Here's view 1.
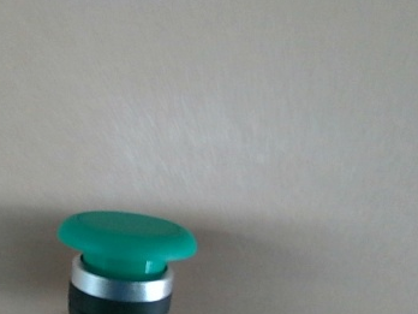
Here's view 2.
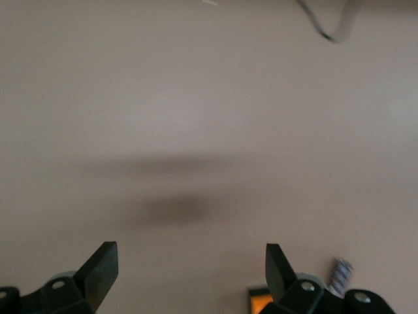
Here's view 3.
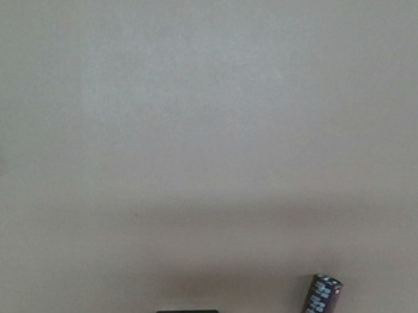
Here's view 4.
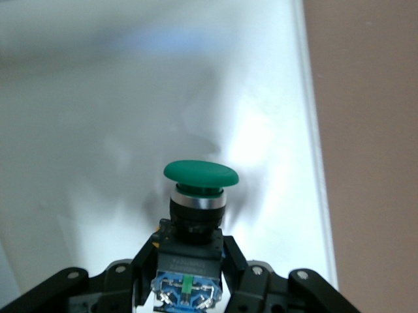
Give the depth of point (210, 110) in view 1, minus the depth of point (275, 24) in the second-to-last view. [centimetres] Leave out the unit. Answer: -31.5
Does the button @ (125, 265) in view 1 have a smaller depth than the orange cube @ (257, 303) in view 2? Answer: yep
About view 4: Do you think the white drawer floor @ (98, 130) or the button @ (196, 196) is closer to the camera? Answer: button
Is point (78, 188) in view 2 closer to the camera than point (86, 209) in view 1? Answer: nope
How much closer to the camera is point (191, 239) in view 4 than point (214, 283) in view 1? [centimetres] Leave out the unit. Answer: 3.3
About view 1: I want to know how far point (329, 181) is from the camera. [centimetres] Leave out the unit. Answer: 17.6
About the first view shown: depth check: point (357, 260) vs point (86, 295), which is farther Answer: point (357, 260)
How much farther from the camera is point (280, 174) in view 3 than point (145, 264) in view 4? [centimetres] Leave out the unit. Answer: 37.5
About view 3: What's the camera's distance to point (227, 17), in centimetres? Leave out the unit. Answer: 48.9
